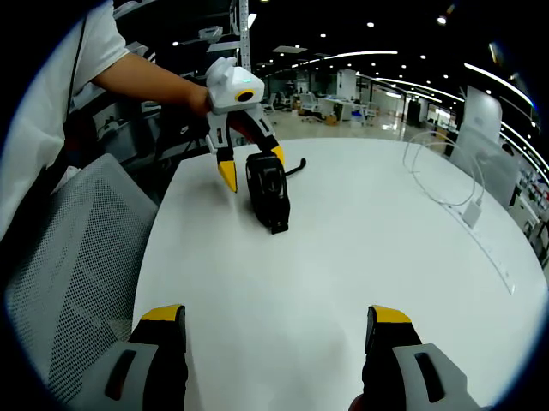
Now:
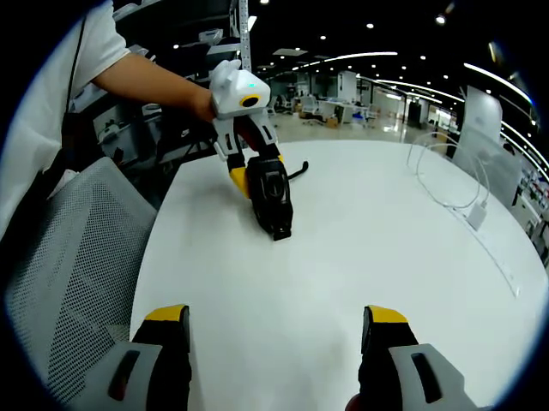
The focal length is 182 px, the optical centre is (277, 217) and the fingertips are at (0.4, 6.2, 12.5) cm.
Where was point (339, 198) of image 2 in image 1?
[336, 194]
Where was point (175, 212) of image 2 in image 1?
[175, 208]
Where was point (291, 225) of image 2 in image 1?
[288, 220]
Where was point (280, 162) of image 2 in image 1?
[277, 158]
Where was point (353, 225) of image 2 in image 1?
[349, 221]
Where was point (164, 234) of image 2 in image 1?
[164, 230]
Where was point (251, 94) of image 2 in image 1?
[246, 89]
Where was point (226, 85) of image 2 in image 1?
[223, 81]
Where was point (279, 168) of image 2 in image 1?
[276, 164]
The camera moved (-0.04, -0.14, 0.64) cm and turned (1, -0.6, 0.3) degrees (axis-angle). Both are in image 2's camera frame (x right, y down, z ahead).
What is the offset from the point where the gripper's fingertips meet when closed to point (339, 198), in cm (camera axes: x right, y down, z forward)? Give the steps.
In image 1: (336, 194)
Lens distortion: small
Without the rotation = (336, 194) rotated by (-1, 0.6, -0.3) degrees = (338, 197)
Disparity in x = 338 − 339 = -1 px, too small to triangulate
Depth by eye ≈ 30.1 cm
Right of the camera ≈ 10.7 cm
Down from the camera ≈ -3.4 cm
From the fingertips = (right, down, depth) − fingertips = (10.7, -3.4, 30.1) − (0.4, 6.2, 12.5) = (10.3, -9.6, 17.6) cm
Is that point where the fingertips would close? no
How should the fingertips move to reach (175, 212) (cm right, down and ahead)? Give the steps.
In image 1: (175, 208)
Lens distortion: too large to triangulate
Depth by eye ≈ 29.6 cm
Right of the camera ≈ -18.6 cm
Down from the camera ≈ -0.9 cm
From the fingertips = (right, down, depth) − fingertips = (-18.6, -0.9, 29.6) − (0.4, 6.2, 12.5) = (-19.0, -7.1, 17.1) cm
Is that point where the fingertips would close? no
